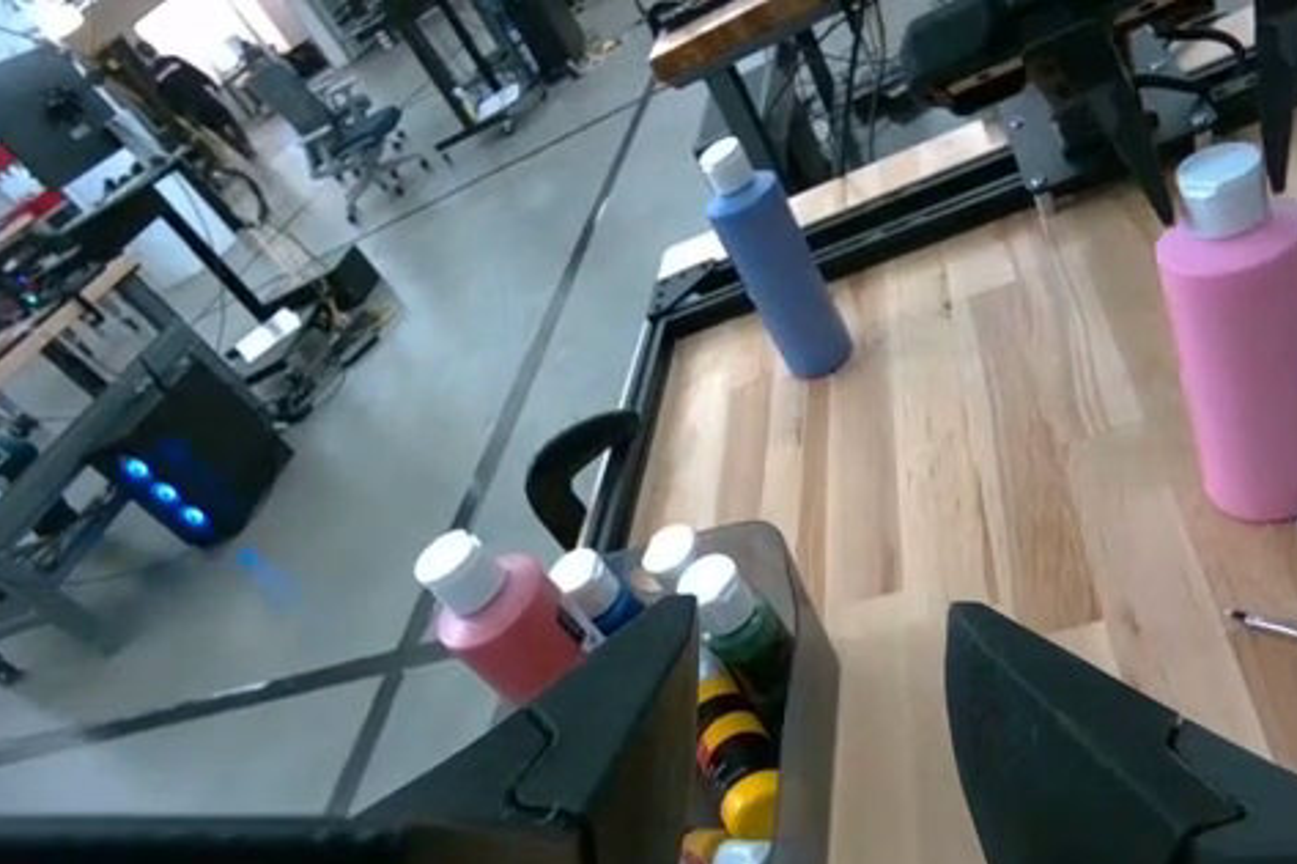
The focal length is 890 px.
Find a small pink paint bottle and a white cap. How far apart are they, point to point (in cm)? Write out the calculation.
Small pink paint bottle: at (511, 632), depth ≈ 34.9 cm
White cap: at (1218, 176), depth ≈ 30.0 cm
Gap in the image plane ≈ 30.0 cm
Depth gap = 34.9 - 30.0 = 4.9 cm
Total distance = sqrt(gap in the image plane^2 + depth gap^2) = sqrt(30.0^2 + 4.9^2) = 30.4 cm
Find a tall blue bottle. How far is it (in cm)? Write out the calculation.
Position in the image: (749, 215)
Edges: (715, 143), (829, 371)
Size in the image = sqrt((829 - 715)^2 + (371 - 143)^2) = 255 px
Physical size ≈ 16.7 cm
Depth = focal length * physical size / size in the image = 890 * 16.7 / 255 = 58.3 cm
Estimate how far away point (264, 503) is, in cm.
322.0
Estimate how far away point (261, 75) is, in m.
5.41
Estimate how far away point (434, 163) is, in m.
5.68
